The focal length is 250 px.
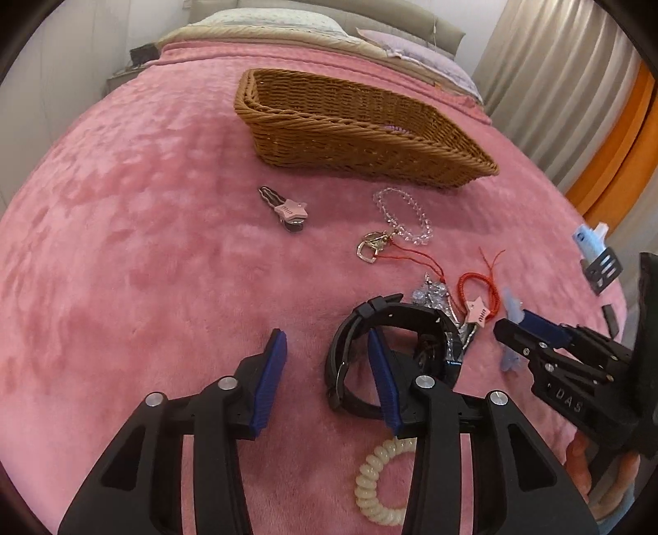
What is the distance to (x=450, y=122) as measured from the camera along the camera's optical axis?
0.290m

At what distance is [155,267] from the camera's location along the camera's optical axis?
0.124m

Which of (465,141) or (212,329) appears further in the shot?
(465,141)

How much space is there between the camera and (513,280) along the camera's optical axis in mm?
212

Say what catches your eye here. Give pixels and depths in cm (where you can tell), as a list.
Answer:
- wicker basket (350, 128): 16.1 cm
- cream spiral hair tie (383, 482)
- gold charm (372, 247): 17.8 cm
- black watch (406, 316): 12.8 cm

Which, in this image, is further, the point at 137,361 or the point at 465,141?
the point at 465,141

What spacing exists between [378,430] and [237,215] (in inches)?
6.18

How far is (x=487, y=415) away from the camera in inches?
2.27

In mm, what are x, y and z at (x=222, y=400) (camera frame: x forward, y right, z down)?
(64, -32, 38)

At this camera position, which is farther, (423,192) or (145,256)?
(423,192)

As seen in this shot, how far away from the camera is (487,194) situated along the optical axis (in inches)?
12.54

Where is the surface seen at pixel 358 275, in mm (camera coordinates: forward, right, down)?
(161, 19, 2)

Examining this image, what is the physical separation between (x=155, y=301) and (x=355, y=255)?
12.9 cm

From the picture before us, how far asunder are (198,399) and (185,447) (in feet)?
0.161

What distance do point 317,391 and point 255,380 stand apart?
1.77 inches

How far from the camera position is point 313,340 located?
128 mm

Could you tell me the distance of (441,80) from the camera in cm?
96.1

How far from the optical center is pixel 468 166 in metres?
0.209
